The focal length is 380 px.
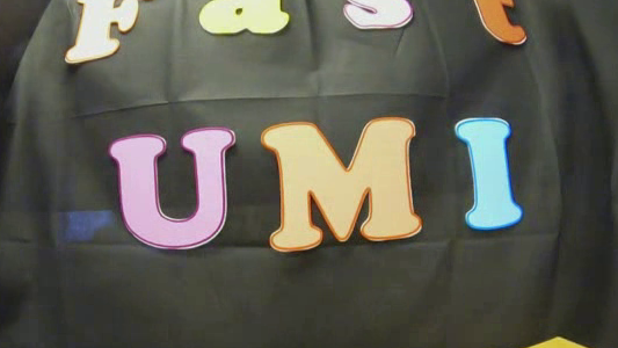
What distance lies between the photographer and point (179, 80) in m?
0.829

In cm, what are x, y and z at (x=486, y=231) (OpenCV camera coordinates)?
(42.6, 13.8, 78.6)

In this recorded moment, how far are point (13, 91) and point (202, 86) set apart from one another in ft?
1.759

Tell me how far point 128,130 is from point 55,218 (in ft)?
1.039

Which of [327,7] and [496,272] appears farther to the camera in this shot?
[327,7]

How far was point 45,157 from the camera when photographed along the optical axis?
29.98 inches

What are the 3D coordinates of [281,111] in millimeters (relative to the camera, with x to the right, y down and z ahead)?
(-59, -160, 822)

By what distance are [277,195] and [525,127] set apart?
651mm

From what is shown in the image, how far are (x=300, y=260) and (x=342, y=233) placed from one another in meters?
0.111

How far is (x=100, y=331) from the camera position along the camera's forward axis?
0.698 metres

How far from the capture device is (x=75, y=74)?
81.7 cm

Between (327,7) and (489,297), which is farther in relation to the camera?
(327,7)

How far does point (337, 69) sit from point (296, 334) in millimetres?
699

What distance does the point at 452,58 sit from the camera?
2.762 ft

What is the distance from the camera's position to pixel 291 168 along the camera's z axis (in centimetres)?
79.7

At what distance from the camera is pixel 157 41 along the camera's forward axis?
0.842m

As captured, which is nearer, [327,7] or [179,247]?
[179,247]

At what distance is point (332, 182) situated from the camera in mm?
797

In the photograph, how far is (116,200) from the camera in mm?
771

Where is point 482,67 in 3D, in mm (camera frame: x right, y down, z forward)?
(462, -312, 839)

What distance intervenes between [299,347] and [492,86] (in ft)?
2.784
